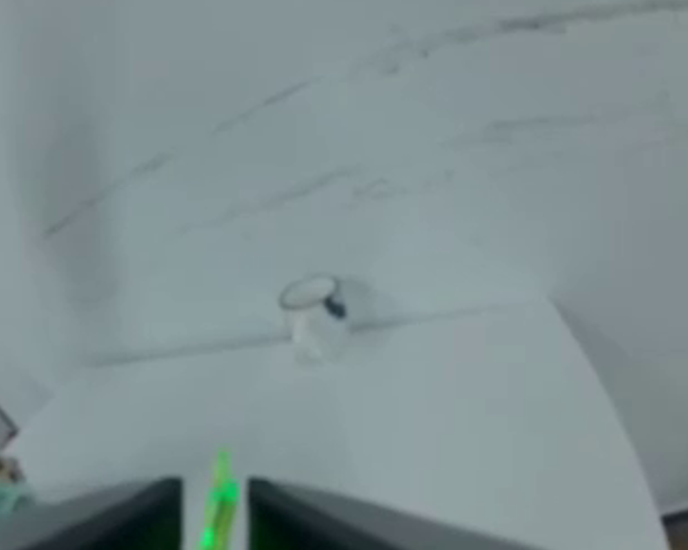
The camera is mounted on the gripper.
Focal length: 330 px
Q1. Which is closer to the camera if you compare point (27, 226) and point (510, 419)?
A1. Looks like point (510, 419).

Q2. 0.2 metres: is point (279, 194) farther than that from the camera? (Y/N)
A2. Y

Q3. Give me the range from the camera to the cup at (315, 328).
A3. 0.403 metres, roughly.

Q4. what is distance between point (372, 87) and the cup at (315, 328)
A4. Roughly 0.271 metres in a straight line.

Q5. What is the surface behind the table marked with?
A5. grey marble-like veins

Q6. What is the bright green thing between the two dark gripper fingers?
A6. It is a thin, stick-like object with a bright green blob on it.

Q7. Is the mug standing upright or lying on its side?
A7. The mug is standing upright.

